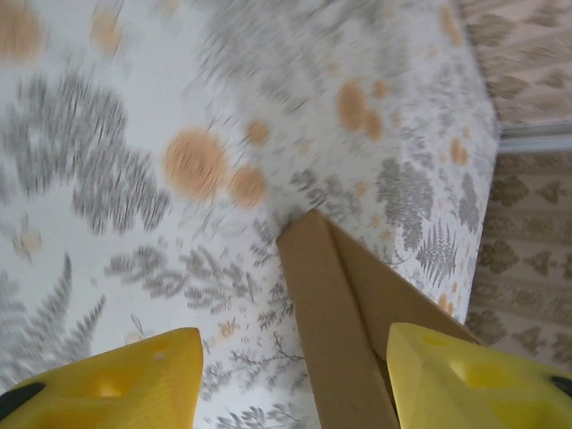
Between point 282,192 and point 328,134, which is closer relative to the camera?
point 282,192

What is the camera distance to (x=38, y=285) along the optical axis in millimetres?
155

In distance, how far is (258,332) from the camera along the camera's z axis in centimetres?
25.6

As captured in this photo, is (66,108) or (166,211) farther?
(166,211)

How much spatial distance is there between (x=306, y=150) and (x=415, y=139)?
8.03 inches

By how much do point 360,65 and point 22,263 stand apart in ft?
0.987

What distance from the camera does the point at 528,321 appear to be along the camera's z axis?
608 mm

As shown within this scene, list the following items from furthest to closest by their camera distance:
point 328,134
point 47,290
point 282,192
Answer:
point 328,134 > point 282,192 > point 47,290

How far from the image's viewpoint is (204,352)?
222 mm

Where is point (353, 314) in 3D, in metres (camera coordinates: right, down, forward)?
(0.036, 0.056, 0.195)

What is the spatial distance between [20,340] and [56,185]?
0.070 meters

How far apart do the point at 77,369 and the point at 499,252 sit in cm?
76.4

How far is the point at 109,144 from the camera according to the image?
0.565ft

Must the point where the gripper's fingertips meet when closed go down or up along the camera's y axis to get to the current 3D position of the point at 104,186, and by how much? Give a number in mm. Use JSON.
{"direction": "up", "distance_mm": 49}

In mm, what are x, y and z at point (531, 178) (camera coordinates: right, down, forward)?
(489, -74, 696)

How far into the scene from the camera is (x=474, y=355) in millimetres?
71

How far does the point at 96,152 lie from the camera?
0.168 meters

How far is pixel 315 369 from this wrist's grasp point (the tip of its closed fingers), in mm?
120

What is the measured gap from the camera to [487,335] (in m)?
0.639

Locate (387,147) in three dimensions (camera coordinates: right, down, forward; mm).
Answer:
(106, -73, 374)

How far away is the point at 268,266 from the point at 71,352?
5.19 inches

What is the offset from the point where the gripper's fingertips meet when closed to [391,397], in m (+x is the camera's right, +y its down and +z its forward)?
(0.048, 0.055, 0.075)

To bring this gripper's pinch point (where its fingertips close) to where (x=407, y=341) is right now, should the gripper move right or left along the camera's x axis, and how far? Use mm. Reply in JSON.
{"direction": "right", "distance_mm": 25}

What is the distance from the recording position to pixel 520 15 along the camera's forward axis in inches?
19.29

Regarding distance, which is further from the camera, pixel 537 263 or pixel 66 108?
pixel 537 263

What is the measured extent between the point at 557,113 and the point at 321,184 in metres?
0.615

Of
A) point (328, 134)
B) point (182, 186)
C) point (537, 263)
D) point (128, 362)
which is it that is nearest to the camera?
point (128, 362)
